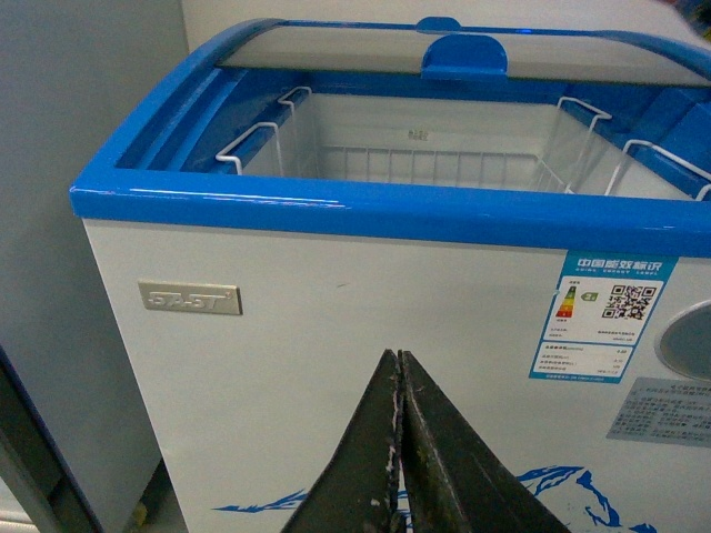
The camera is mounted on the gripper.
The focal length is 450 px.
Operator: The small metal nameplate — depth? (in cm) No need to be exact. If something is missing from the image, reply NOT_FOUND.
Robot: 29 cm or so.
